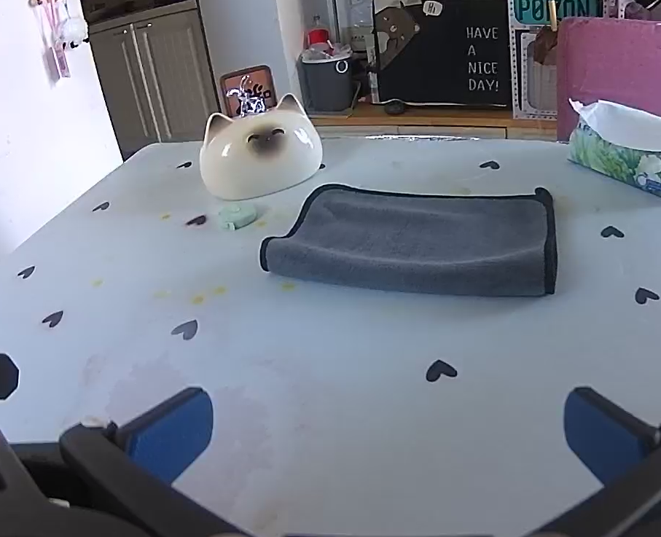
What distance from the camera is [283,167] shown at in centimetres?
72.8

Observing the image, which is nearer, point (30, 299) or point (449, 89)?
point (30, 299)

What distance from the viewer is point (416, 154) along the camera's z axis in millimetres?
774

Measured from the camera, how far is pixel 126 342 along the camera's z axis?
20.46 inches

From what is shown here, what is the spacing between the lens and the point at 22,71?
1195 mm

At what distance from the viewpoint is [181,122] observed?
2.81m

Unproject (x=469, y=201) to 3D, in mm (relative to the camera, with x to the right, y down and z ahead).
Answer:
(161, -78, 616)

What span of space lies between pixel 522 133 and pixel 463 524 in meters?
2.08

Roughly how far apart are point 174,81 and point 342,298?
8.276 feet

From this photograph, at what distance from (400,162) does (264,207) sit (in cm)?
20.7

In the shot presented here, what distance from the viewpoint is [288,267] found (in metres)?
0.56

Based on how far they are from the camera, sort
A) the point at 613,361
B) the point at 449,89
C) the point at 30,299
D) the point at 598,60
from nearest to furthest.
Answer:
the point at 613,361
the point at 30,299
the point at 598,60
the point at 449,89

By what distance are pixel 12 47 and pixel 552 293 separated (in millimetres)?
1368

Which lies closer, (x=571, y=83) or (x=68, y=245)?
(x=68, y=245)

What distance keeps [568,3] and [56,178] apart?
6.233 feet

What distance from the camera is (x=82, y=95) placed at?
1402 millimetres

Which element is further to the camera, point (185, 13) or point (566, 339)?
point (185, 13)

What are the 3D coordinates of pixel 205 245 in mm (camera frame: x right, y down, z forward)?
(-154, -28, 656)

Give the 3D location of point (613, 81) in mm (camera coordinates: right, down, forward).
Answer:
(995, -671, 1669)

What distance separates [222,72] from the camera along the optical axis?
251.0 cm

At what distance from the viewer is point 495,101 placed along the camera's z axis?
2191mm

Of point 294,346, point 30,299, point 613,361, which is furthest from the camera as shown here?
point 30,299

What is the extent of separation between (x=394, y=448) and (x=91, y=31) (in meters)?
3.07
